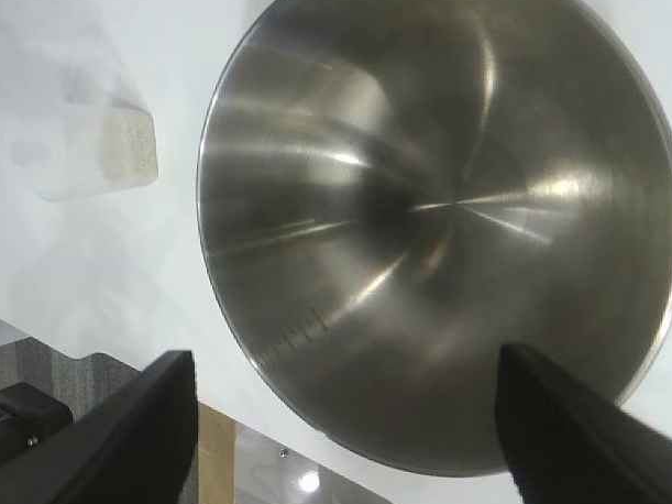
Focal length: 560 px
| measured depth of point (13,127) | 0.404 m |
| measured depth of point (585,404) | 0.092 m |
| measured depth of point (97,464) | 0.077 m |
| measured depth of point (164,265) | 0.354 m |
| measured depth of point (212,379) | 0.347 m |
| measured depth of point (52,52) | 0.365 m |
